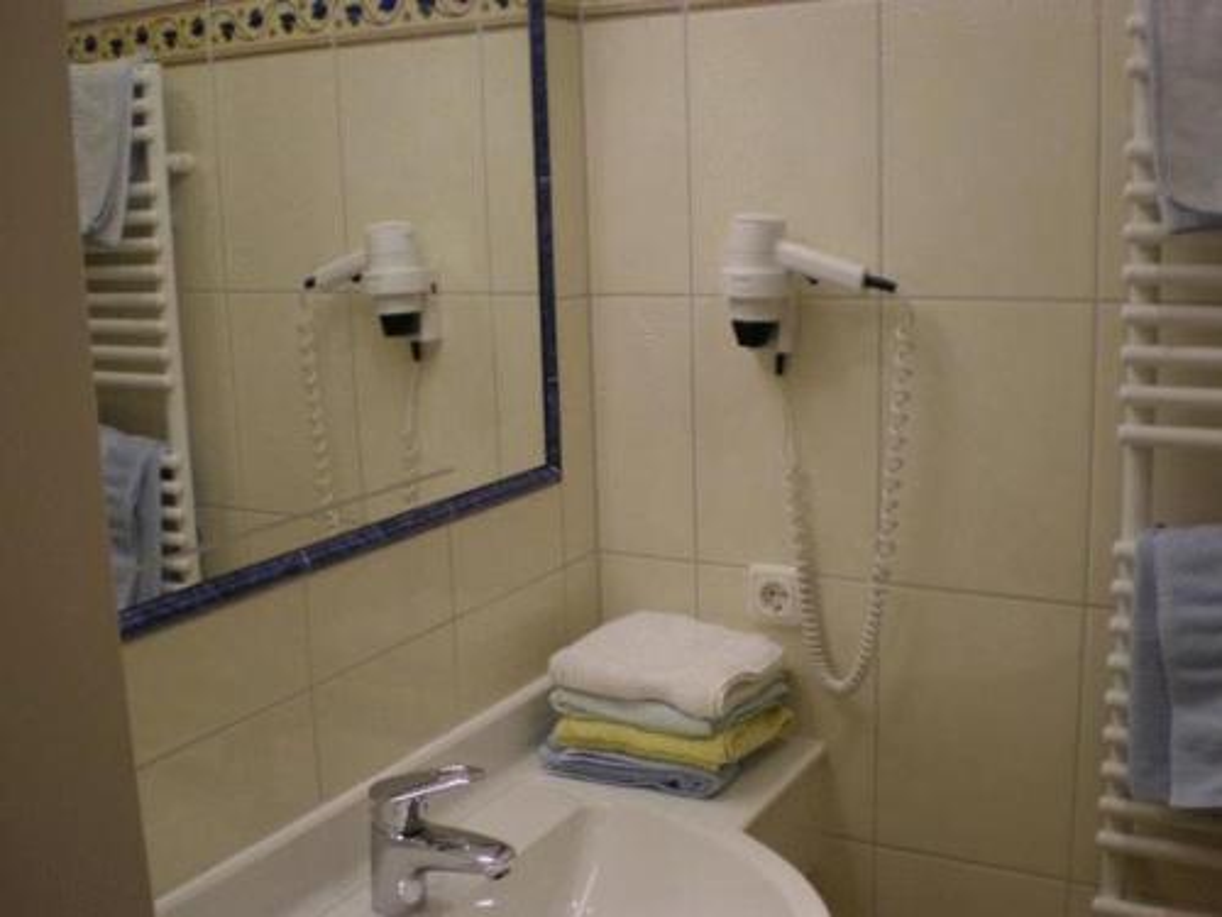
Measured from the camera, the teal folded towel at (665, 712) is 2.8 meters away.
The spot at pixel (988, 333) lies at a distance from the blue folded towel at (636, 771) of about 0.8 meters.
The distance from the camera to the spot at pixel (766, 231) is 2.8 meters.
The white folded towel at (668, 663) lies at roughly 2.9 meters from the camera.
